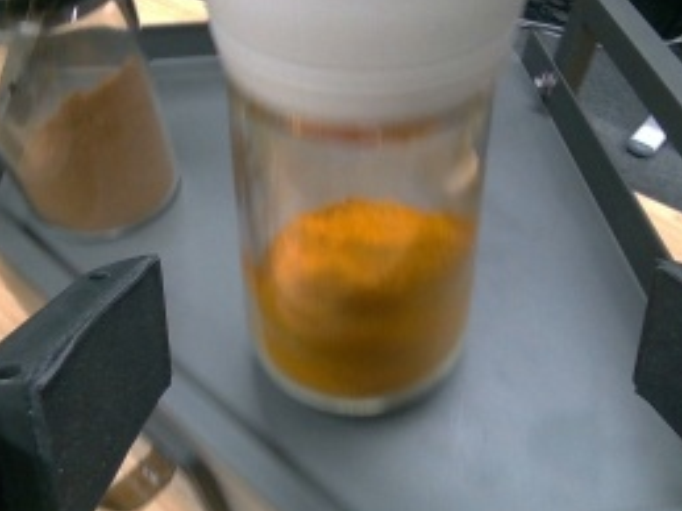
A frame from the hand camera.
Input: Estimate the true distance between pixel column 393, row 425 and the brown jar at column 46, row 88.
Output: 149 mm
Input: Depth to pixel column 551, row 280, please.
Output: 220 mm
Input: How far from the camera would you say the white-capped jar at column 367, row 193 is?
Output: 133 mm
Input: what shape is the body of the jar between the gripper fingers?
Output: it's a cylinder with a round base.
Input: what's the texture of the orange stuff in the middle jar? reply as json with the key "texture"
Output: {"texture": "powdery"}
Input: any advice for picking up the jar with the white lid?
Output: grip it gently but firmly around its sides and keep it upright, since it looks like glass and could break.
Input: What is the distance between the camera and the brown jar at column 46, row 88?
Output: 175 mm
